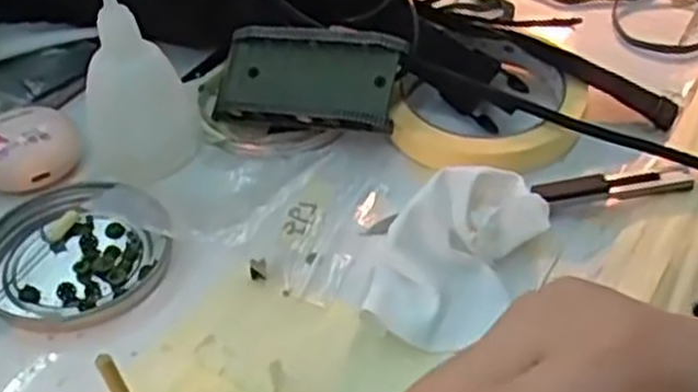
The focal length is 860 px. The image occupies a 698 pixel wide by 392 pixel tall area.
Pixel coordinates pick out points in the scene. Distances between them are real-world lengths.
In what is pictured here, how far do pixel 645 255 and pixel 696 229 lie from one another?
0.084 feet

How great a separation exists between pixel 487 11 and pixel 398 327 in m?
0.240

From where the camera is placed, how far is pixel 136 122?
387mm

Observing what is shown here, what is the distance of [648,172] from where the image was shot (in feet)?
1.244

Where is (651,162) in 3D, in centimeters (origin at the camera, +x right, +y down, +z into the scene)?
(13.4, -1.5, 37.7)

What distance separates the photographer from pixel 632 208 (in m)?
0.363

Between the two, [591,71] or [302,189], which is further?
[591,71]

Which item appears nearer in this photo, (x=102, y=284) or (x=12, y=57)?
(x=102, y=284)

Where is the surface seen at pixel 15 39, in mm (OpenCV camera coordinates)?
(-180, -84, 474)

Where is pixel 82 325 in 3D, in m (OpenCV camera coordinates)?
(-0.104, 0.051, 0.338)

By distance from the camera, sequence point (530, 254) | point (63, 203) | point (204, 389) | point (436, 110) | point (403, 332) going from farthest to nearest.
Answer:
1. point (436, 110)
2. point (63, 203)
3. point (530, 254)
4. point (403, 332)
5. point (204, 389)

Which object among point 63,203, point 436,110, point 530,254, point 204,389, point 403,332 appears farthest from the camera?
point 436,110

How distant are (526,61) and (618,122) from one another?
0.056 metres

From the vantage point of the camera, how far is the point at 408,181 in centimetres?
39.2

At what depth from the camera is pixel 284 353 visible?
32.0 centimetres

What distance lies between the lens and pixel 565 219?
36.2cm

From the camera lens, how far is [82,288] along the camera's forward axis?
35.0cm

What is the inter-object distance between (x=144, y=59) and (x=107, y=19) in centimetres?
2.4

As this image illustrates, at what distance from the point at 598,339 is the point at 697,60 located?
0.331 metres

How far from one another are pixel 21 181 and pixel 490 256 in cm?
21.1

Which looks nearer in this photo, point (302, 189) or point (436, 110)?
point (302, 189)

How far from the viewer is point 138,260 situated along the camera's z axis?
14.29 inches

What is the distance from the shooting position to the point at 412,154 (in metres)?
0.401
